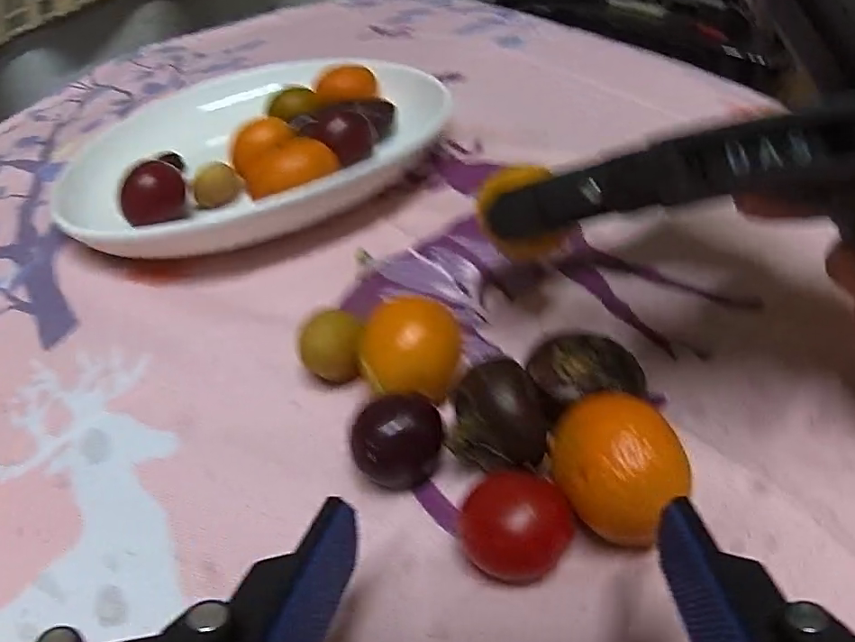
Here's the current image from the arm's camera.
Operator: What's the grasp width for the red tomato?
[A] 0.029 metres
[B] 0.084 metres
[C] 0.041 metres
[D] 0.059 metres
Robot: [A] 0.029 metres
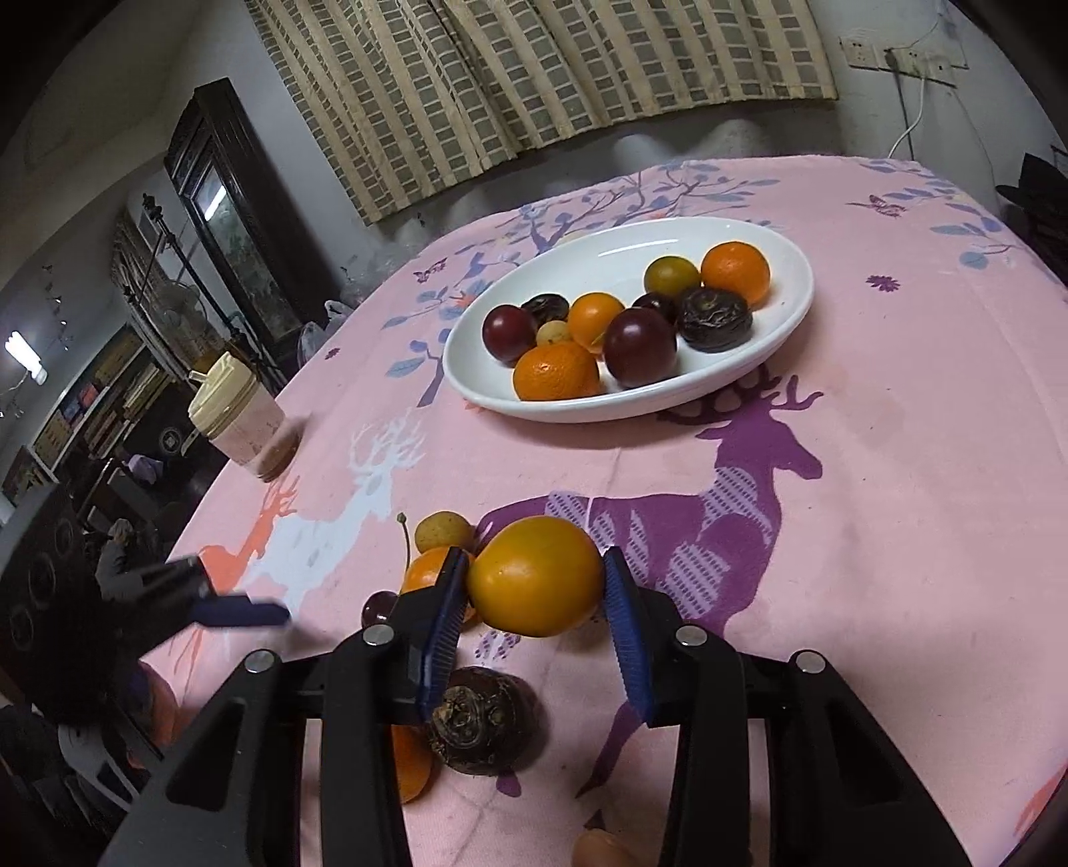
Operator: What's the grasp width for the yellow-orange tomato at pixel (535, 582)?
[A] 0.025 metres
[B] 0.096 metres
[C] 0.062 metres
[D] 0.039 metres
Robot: [D] 0.039 metres
